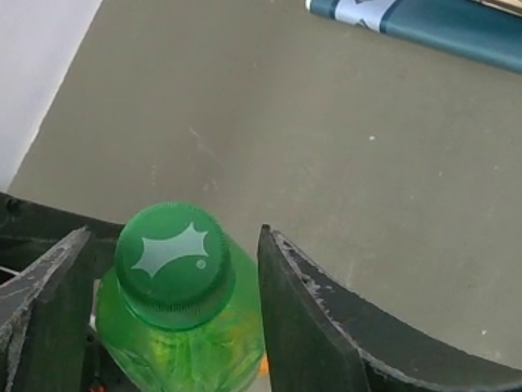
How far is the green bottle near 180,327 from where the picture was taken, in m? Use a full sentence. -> Relative to the camera, the green bottle near 180,327 sits at a depth of 0.157 meters.
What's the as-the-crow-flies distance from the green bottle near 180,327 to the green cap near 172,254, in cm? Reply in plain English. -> Straight-line distance, the green bottle near 180,327 to the green cap near 172,254: 2.4 centimeters.
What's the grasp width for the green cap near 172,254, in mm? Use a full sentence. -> The green cap near 172,254 is approximately 30 millimeters in width.
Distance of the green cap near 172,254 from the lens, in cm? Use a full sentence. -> The green cap near 172,254 appears at a camera distance of 14.7 centimeters.
